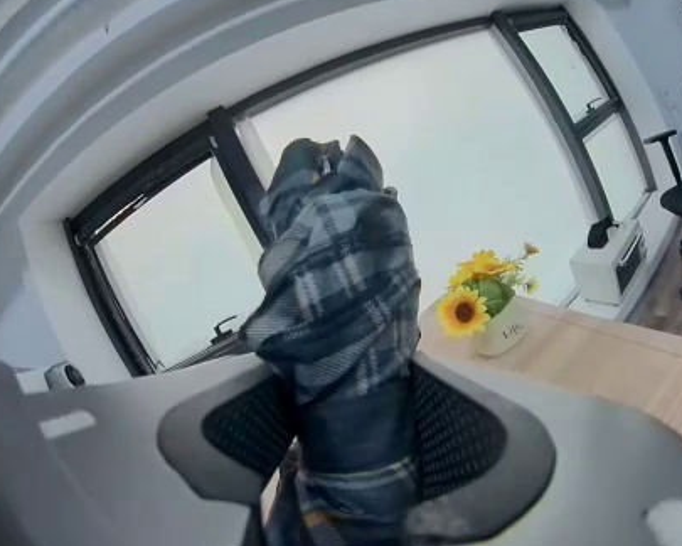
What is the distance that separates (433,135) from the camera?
103.1 centimetres

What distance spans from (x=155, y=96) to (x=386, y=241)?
1003mm

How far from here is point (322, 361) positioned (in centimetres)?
8.1

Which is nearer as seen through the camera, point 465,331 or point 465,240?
point 465,331

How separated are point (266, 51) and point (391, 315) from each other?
102.4cm

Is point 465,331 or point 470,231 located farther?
point 470,231

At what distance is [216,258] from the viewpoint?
3.433 ft

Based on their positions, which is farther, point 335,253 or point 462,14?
point 462,14

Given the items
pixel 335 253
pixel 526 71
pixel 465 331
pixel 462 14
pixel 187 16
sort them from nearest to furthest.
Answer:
pixel 335 253 < pixel 465 331 < pixel 187 16 < pixel 462 14 < pixel 526 71

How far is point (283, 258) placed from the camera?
0.269 ft

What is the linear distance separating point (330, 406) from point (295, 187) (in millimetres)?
84

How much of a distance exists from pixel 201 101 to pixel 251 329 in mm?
1087

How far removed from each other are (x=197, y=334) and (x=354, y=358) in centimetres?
123.5

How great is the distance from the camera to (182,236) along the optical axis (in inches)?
40.03

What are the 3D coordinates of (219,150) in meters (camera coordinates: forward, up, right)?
(0.906, 0.479, -0.504)

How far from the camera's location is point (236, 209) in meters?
1.001

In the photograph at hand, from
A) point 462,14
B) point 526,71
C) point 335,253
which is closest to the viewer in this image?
point 335,253

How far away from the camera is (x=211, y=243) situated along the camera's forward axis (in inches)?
40.70

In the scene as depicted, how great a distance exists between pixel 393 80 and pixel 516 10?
1074mm

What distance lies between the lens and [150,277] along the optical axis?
1.039 m

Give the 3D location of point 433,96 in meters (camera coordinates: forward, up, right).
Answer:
(1.004, 0.850, 0.453)

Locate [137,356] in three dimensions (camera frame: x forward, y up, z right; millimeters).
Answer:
(1012, -416, -933)

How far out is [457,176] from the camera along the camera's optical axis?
106.1cm
